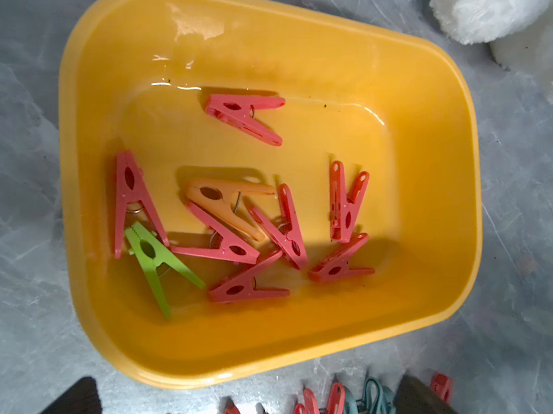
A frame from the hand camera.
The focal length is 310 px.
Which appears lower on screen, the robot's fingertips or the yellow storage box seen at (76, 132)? the robot's fingertips
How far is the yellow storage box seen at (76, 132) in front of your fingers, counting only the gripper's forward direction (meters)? 0.057 meters
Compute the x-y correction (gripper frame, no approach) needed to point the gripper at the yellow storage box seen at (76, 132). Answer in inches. left: 2.7 inches, up: 2.4 inches
